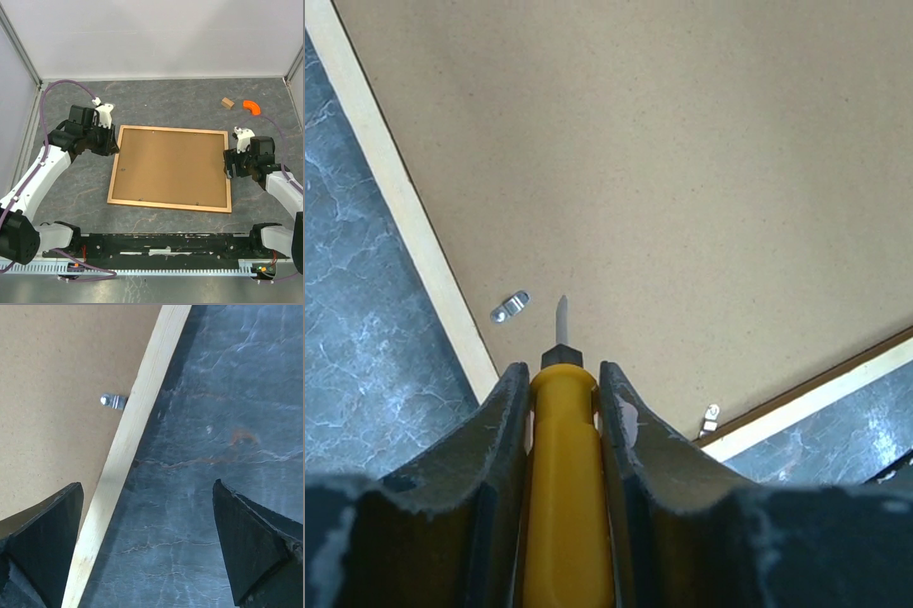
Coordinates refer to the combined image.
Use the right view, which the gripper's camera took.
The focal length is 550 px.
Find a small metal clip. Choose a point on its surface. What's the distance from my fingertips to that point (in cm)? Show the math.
Where the fingertips would meet: pixel (565, 374), depth: about 14.9 cm
Small metal clip: pixel (510, 306), depth: about 28.7 cm
Forward = object depth - fingertip depth = 28.7 - 14.9 = 13.8 cm
Right of the fingertips: about -3.0 cm
Down from the fingertips: about -1.8 cm
Straight-line distance = sqrt(forward^2 + right^2 + down^2) = sqrt(13.8^2 + (-3.0)^2 + (-1.8)^2) = 14.2 cm
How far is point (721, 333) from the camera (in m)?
0.32
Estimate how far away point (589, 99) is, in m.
0.28
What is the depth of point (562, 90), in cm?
27.8
